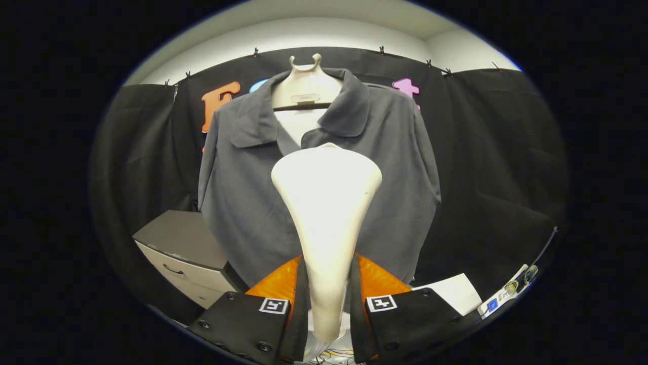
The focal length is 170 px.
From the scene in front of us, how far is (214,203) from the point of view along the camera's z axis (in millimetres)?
276

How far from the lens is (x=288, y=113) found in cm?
24.9

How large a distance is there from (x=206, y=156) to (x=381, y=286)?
36.6 cm

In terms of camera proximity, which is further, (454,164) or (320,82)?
(454,164)

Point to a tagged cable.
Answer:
(511, 291)

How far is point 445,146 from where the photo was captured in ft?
2.87

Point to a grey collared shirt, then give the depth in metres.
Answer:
(243, 183), 0.275 metres

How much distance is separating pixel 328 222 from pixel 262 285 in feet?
0.23

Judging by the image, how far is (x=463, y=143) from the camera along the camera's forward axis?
0.77 meters

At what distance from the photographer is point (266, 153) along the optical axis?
262 mm

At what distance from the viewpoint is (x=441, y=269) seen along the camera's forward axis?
891 mm

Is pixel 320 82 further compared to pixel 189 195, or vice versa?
pixel 189 195

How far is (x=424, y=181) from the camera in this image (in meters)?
0.27

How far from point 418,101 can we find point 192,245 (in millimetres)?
1371

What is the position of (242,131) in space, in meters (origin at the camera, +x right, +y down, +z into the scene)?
(-0.152, -0.119, 0.253)

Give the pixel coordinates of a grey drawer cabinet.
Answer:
(183, 248)

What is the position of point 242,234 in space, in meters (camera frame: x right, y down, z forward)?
(-0.166, 0.102, 0.284)

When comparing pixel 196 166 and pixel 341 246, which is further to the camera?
pixel 196 166

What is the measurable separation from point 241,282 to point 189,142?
1.11 m

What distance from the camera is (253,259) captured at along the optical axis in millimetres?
291

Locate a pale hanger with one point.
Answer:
[306,76]

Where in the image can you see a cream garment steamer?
(326, 203)
